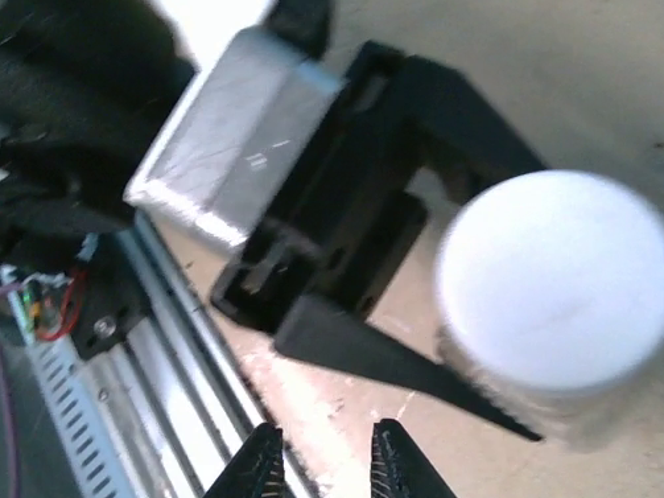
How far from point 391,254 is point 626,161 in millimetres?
168

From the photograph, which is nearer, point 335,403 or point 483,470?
point 483,470

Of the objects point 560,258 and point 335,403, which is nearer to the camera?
point 560,258

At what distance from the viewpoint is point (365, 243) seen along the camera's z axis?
0.642 ft

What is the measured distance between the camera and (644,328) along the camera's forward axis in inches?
3.22

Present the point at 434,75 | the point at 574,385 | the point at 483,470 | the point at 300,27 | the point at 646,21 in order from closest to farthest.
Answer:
the point at 574,385 < the point at 300,27 < the point at 434,75 < the point at 483,470 < the point at 646,21

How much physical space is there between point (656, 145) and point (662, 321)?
240 mm

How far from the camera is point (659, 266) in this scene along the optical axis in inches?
3.27

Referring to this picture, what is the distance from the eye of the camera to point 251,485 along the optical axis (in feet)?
0.223

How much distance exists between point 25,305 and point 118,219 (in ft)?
0.823

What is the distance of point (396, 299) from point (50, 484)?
0.955 feet

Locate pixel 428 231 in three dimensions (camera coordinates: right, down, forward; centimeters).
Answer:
(5.7, -1.0, 31.2)

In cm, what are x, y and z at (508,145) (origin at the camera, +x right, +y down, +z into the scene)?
(5.1, -2.9, 15.0)

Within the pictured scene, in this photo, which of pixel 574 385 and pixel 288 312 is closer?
pixel 574 385

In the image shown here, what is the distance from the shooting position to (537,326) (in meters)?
0.086

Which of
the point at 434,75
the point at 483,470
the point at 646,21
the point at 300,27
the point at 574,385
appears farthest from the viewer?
the point at 646,21

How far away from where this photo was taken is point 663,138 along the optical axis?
27.9 cm

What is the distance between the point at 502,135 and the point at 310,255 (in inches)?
2.56

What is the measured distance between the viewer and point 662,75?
28.7cm

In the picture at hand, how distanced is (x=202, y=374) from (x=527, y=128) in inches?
10.14

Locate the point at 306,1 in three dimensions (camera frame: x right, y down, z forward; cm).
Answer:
(-0.5, -5.0, 10.7)

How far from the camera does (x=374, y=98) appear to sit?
0.538 feet

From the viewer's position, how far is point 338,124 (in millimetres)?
160
